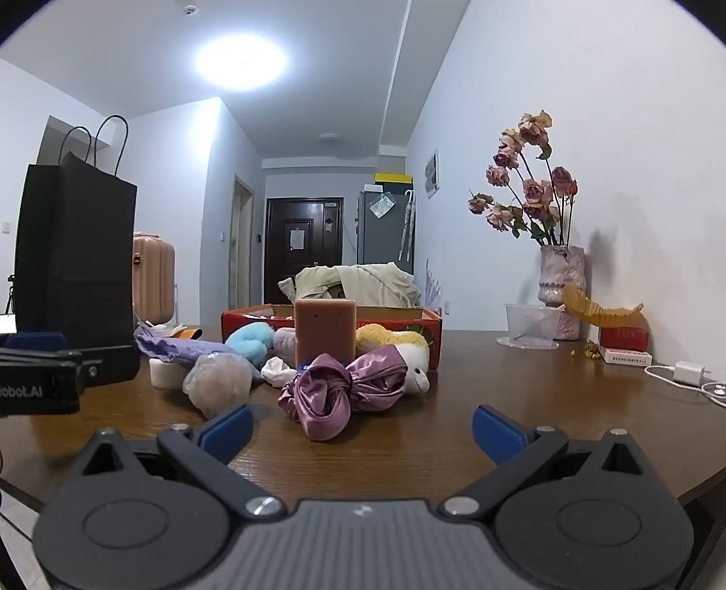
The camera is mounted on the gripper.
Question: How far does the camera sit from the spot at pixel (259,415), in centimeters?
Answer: Depth: 30 cm.

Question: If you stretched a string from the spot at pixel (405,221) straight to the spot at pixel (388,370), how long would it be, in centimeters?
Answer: Roughly 319 cm.

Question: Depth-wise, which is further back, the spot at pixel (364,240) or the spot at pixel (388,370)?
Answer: The spot at pixel (364,240) is further away.

